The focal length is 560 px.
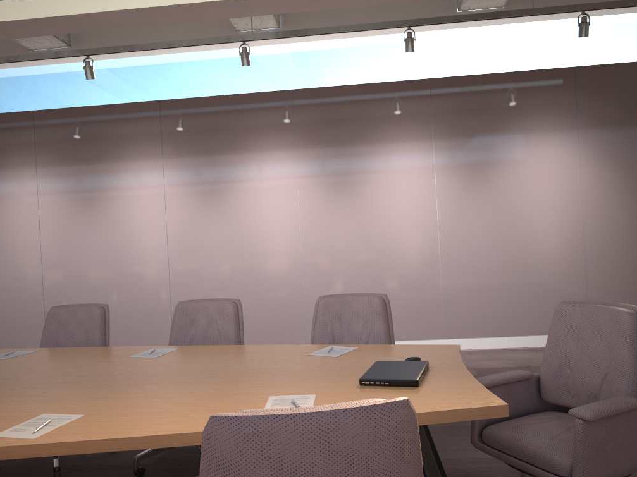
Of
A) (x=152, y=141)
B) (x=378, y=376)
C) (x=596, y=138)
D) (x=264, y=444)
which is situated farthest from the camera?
(x=152, y=141)

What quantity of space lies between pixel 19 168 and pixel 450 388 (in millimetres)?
6346

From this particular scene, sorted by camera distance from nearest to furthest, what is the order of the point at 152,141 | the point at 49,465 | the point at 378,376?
1. the point at 378,376
2. the point at 49,465
3. the point at 152,141

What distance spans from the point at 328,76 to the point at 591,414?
17.6 ft

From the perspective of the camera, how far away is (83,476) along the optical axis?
10.8 ft

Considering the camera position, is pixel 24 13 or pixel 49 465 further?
pixel 49 465

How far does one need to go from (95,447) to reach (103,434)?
5 centimetres

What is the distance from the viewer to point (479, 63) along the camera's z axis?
21.4ft

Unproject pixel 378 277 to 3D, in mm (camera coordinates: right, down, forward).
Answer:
(677, 435, 6312)

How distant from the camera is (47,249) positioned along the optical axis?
6685mm

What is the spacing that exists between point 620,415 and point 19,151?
6795 millimetres

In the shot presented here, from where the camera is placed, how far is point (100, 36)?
21.7 ft

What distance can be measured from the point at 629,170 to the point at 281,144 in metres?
3.81

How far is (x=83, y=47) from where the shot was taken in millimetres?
6640

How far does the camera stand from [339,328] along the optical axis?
353cm

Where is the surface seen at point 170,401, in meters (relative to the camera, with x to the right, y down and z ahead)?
(-0.54, 0.60, 2.06)

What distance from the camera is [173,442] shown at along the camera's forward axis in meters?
1.70

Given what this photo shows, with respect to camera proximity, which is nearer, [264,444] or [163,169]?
[264,444]

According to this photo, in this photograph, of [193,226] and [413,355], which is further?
[193,226]

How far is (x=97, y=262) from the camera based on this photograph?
21.7 feet

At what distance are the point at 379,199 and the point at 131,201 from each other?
9.48ft

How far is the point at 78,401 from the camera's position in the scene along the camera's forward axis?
213cm

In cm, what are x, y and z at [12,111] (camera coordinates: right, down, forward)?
(-384, -160, 707)
